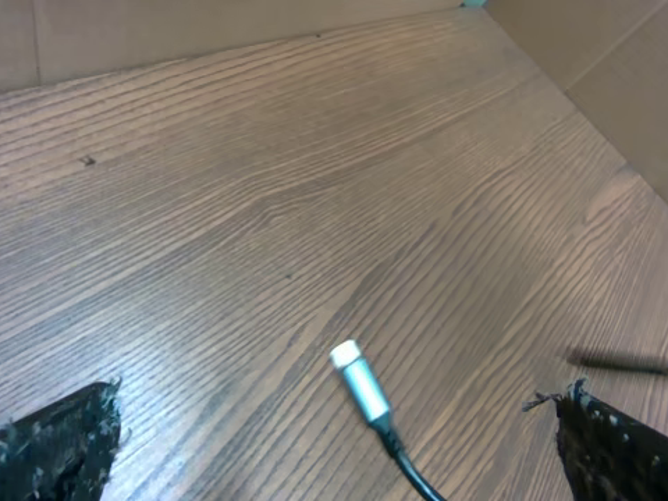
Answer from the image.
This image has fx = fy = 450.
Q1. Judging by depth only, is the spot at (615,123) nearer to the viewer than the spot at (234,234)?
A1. Nope

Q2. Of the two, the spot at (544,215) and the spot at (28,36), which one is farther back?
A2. The spot at (544,215)

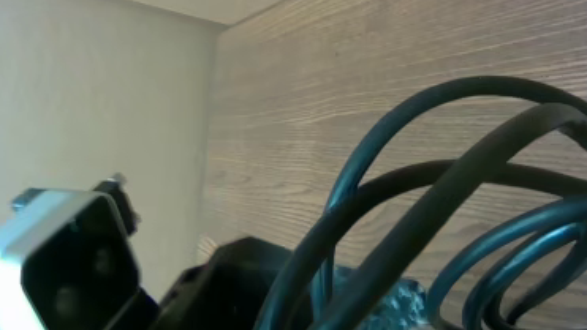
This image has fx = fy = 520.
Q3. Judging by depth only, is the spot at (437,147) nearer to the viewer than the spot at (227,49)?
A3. Yep

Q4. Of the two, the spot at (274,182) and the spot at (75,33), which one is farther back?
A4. The spot at (75,33)

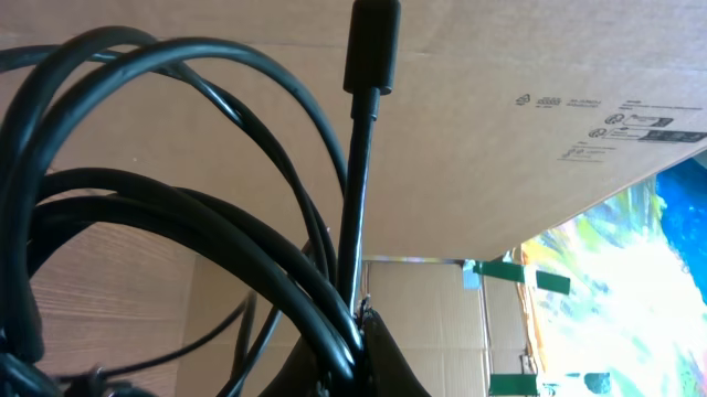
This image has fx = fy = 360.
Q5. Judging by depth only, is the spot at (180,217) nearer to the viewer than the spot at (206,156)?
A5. Yep

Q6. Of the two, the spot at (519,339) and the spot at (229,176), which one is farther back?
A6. The spot at (519,339)

